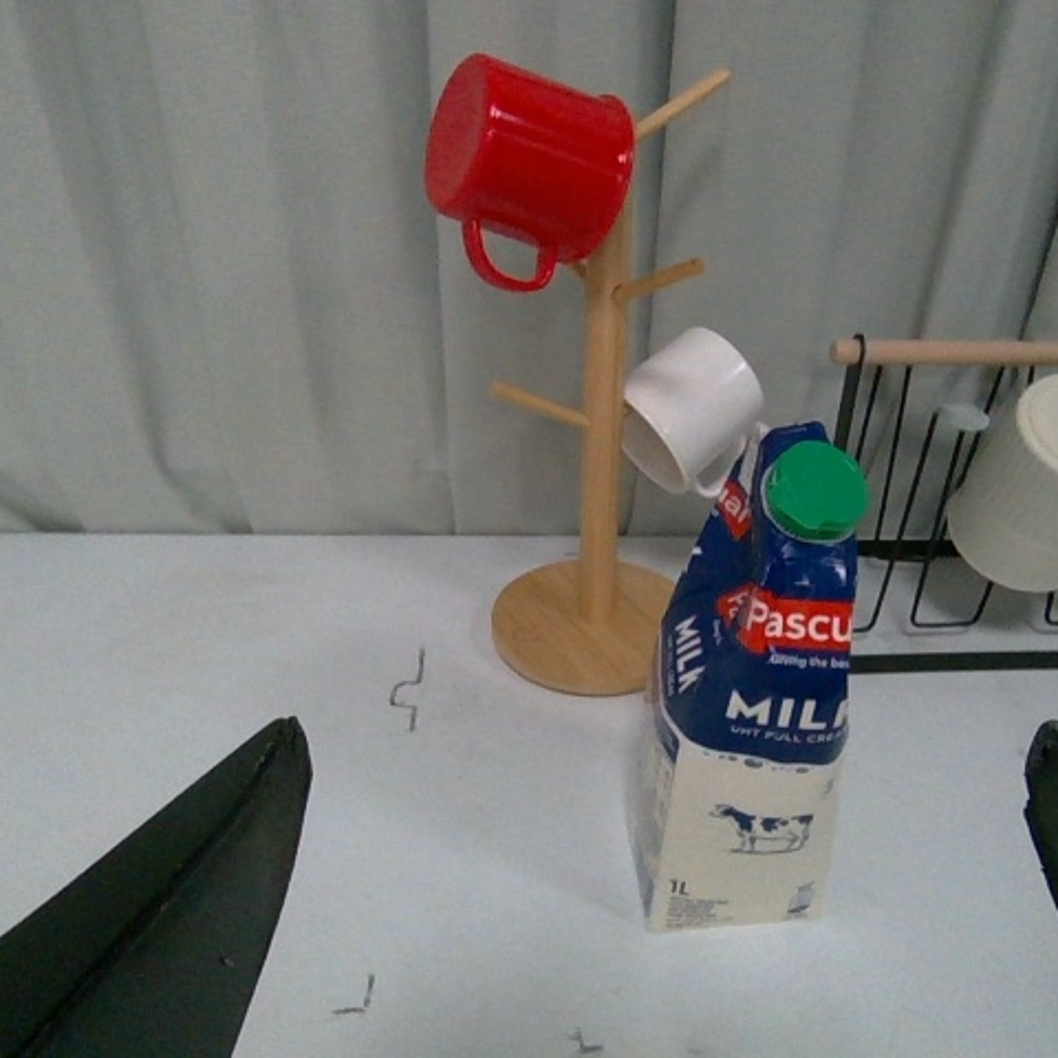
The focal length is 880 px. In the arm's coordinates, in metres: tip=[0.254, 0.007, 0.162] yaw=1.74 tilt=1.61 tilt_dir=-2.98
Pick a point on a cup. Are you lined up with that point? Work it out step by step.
Cup: at (530, 155)
Where the gripper would land if lowered straight down: below the image
Error right in the image ~ -0.025 m
Error up in the image ~ 0.311 m
Image right, in the arm's axes = (cos(yaw), sin(yaw)) = (cos(1.74), sin(1.74)) = (-0.168, 0.986)
Image up, in the arm's axes = (-sin(yaw), cos(yaw)) = (-0.986, -0.168)
Move = error right * image right + error up * image up = -0.025 * (-0.168, 0.986) + 0.311 * (-0.986, -0.168) = (-0.302, -0.077) m
New position = tip + move = (0.254, 0.007) + (-0.302, -0.077) = (-0.048, -0.070) m
Distance to move = sqrt((-0.302)**2 + (-0.077)**2) = 0.312 m
Lined up (within 0.02 m)? 0.312 >= 0.02, so no
